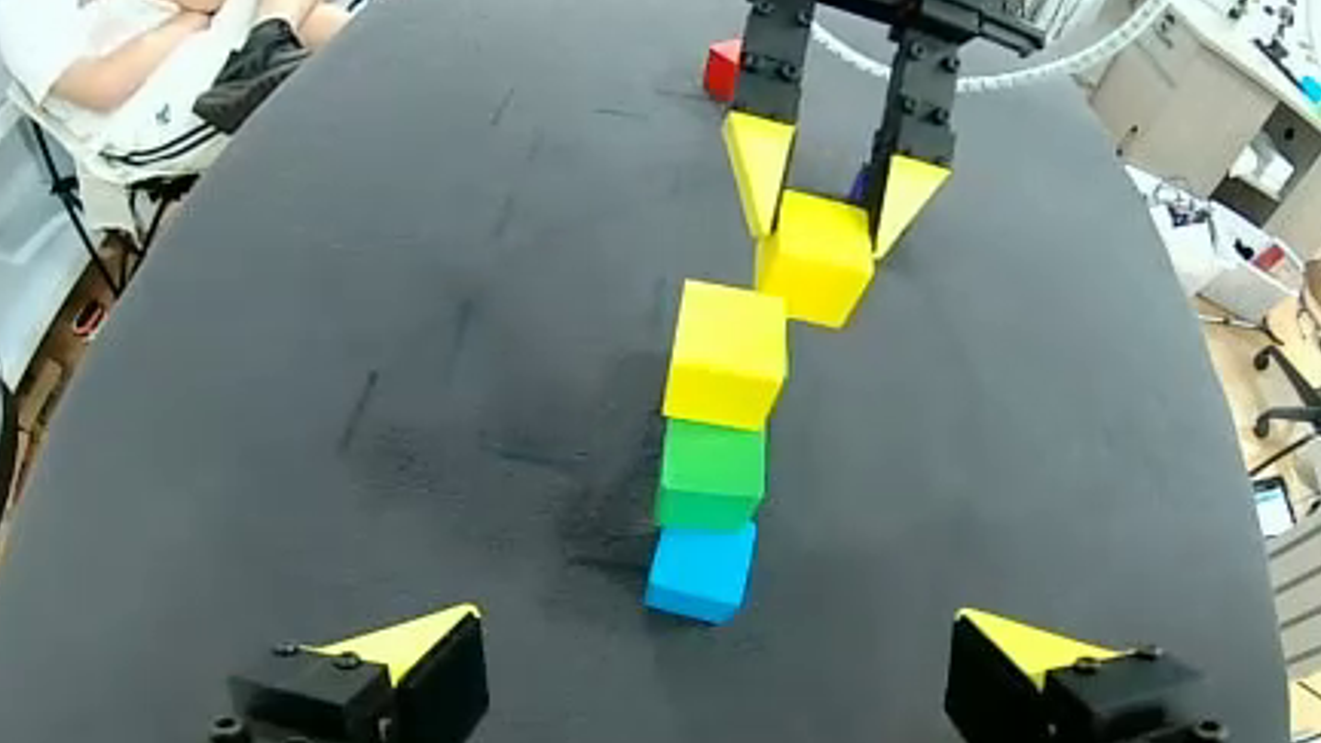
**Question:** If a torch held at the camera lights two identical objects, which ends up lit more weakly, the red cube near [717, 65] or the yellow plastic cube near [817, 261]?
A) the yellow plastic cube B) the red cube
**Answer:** B)

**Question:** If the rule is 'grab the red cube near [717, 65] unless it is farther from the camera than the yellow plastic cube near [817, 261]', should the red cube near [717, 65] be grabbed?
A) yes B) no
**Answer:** B)

